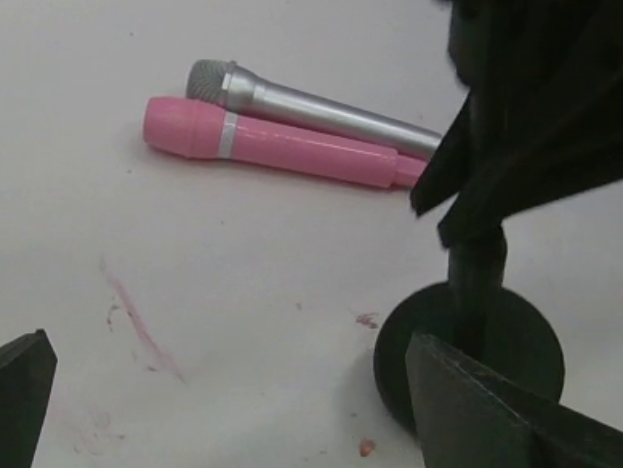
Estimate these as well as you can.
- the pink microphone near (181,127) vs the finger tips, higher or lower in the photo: Higher.
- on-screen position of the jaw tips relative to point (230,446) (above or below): Above.
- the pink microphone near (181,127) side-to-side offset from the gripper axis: 5.0 centimetres left.
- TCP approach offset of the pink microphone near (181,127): 30.9 centimetres.
